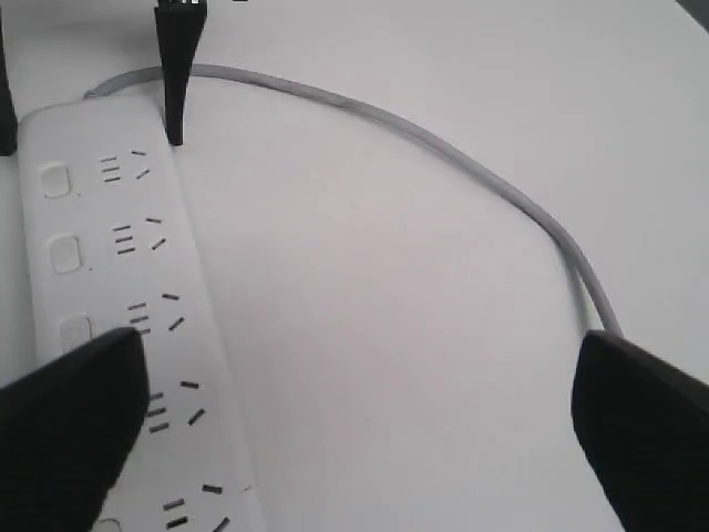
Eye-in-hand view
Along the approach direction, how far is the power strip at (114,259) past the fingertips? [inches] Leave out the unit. 5.0
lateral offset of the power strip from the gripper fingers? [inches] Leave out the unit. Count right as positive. -4.2
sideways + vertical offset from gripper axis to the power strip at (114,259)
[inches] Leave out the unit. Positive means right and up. -4.2, -0.8
